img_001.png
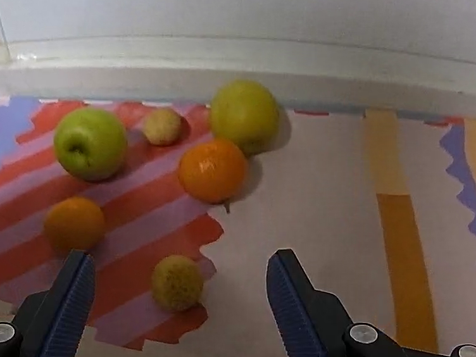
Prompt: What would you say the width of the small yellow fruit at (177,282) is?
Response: approx. 2.5 cm

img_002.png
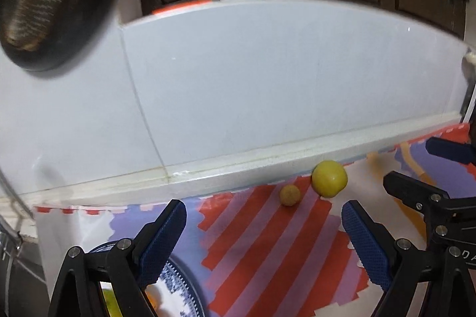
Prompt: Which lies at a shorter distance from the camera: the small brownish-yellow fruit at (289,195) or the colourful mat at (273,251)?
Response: the colourful mat

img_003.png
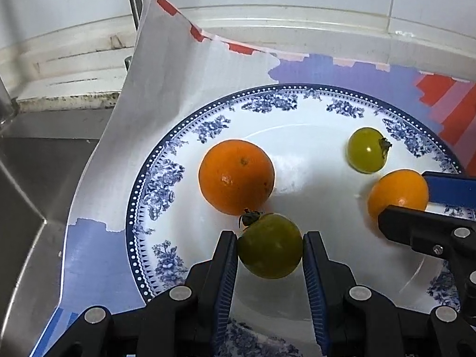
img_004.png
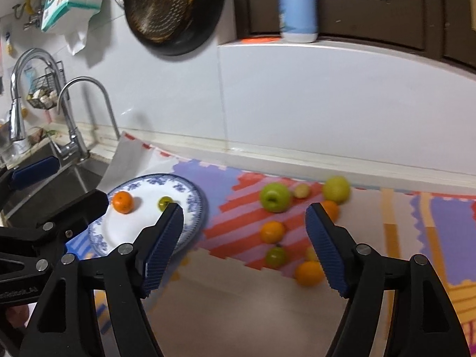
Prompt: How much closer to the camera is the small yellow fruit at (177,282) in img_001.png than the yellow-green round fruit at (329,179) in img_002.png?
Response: 7.9 cm

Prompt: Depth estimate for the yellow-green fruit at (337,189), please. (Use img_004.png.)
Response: approx. 31.6 cm

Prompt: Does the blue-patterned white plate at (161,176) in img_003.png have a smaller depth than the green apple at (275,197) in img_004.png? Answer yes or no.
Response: yes

